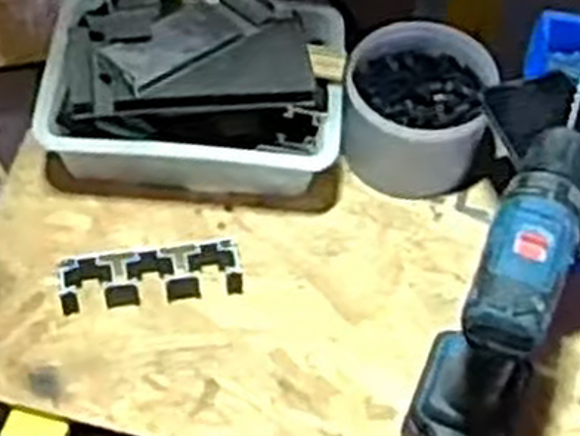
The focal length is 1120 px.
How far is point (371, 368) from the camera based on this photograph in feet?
2.697

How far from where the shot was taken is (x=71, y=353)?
0.821 meters

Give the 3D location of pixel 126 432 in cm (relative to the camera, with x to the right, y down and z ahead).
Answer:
(-11.7, 15.2, 78.9)

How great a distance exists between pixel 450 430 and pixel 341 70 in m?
0.303

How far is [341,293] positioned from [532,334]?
26.3cm

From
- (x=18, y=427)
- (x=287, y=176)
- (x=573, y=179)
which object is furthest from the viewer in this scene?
(x=287, y=176)

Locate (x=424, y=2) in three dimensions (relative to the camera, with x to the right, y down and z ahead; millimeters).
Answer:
(106, -170, 889)

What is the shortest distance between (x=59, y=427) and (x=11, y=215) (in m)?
0.182

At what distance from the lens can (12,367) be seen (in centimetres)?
81.0

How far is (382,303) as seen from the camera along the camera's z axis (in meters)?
0.854

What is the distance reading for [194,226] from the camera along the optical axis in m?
0.890

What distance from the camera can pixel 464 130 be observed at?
917 mm

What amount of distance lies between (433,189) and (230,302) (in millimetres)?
201

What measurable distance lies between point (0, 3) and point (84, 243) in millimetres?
1556

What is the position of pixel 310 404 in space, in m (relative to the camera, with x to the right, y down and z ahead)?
(0.015, 0.134, 0.805)

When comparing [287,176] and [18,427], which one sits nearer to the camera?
[18,427]

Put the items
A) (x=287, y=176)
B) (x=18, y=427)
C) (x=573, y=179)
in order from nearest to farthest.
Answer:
(x=573, y=179) → (x=18, y=427) → (x=287, y=176)

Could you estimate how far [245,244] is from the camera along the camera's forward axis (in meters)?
0.883

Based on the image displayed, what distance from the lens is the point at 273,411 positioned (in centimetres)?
80.1

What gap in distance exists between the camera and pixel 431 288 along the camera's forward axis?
33.98 inches

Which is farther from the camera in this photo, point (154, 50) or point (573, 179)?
point (154, 50)

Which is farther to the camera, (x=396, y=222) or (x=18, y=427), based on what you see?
(x=396, y=222)

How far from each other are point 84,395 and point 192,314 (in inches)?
3.93
